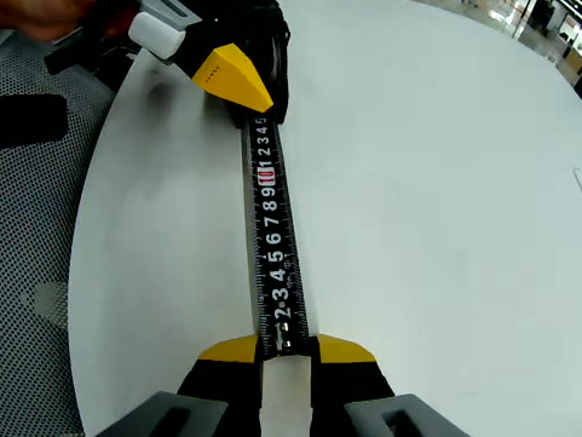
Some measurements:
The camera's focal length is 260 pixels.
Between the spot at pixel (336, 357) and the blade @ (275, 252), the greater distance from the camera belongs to the blade @ (275, 252).
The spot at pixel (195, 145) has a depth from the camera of 17 cm.
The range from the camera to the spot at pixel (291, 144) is 17 cm.
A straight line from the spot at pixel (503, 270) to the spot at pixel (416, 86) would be 18 cm long.
